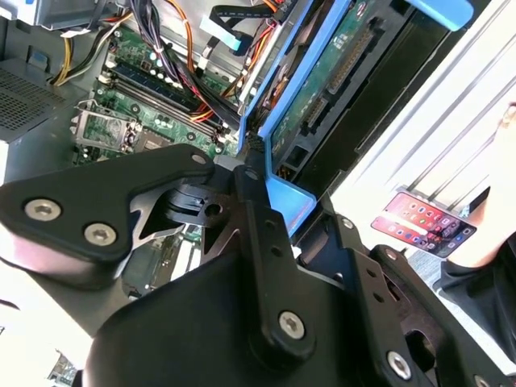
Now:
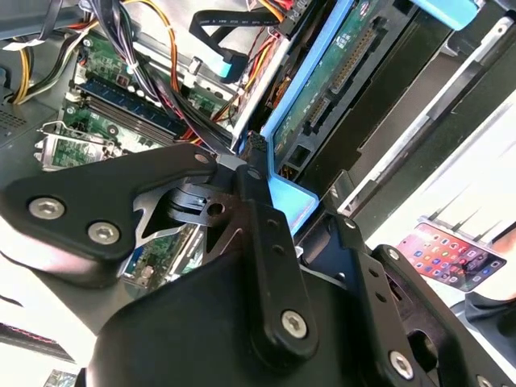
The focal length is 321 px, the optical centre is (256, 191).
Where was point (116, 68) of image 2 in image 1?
[140, 55]
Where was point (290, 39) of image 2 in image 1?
[282, 24]
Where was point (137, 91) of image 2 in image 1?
[158, 74]
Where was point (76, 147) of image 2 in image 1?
[104, 123]
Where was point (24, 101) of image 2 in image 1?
[63, 83]
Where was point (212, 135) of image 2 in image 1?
[222, 108]
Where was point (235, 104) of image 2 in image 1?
[239, 85]
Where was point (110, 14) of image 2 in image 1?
[144, 8]
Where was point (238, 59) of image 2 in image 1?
[246, 38]
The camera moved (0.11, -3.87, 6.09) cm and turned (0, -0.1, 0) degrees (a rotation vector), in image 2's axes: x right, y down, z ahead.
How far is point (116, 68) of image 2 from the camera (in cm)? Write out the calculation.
In image 1: (140, 55)
Lens distortion: small
Without the rotation = (140, 55) rotated by (0, 0.1, 0) degrees = (141, 55)
Disparity in x = 141 - 116 = 25 px
Pixels from centre = 141 - 256 = -115 px
Depth = (focal length * move right - pixels from centre * move ahead) / disparity = (321 * 0.11 - (-115) * 6.09) / 25 = (35.31 - (-700.35)) / 25 = 735.66 / 25 = 29.4 cm
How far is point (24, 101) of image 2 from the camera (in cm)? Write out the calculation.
In image 1: (63, 83)
Lens distortion: small
Without the rotation = (63, 83) rotated by (0, 0.1, 0) degrees = (64, 83)
Disparity in x = 64 - 24 = 40 px
Pixels from centre = 64 - 256 = -192 px
Depth = (focal length * move right - pixels from centre * move ahead) / disparity = (321 * 0.11 - (-192) * 6.09) / 40 = (35.31 - (-1169.28)) / 40 = 1204.59 / 40 = 30.1 cm
